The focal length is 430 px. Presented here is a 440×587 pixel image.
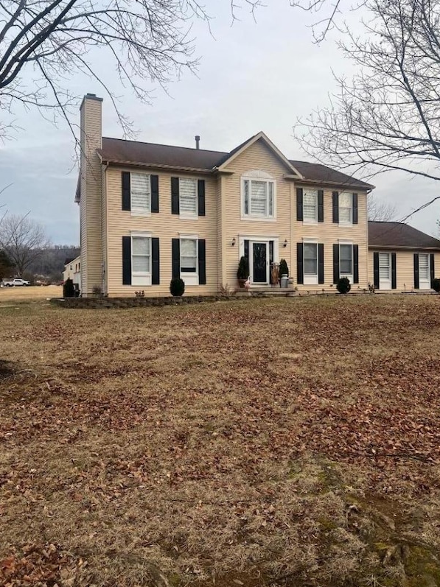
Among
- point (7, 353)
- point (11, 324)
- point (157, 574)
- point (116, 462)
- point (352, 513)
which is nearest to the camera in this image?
point (157, 574)

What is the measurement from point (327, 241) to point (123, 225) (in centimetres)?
927

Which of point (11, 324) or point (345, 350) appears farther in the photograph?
point (11, 324)

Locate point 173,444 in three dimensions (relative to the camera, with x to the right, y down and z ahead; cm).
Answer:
(-43, 140, 403)

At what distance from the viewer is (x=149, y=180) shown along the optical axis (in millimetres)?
17110

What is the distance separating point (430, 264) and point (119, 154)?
17.3m

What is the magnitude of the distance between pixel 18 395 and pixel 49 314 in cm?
868

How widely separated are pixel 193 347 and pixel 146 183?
10.7m

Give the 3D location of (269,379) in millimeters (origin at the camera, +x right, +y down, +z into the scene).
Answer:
(697, 1216, 6136)

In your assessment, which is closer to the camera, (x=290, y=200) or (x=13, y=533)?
(x=13, y=533)

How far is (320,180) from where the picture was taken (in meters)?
19.2

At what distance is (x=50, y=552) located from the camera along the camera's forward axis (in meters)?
2.53

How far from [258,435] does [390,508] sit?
4.82 feet

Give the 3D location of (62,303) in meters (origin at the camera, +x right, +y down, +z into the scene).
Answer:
(-5.95, 0.36, 16.39)

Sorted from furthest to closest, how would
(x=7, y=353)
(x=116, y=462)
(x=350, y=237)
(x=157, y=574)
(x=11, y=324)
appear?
(x=350, y=237), (x=11, y=324), (x=7, y=353), (x=116, y=462), (x=157, y=574)

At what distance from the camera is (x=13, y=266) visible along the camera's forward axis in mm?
51971

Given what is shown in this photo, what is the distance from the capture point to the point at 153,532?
2.74 meters

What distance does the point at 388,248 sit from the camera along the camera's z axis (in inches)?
876

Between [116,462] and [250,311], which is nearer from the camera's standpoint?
[116,462]

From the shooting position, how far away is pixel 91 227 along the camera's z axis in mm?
17408

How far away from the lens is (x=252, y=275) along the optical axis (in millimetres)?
18481

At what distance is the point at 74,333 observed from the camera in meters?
9.80

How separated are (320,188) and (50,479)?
18475 millimetres
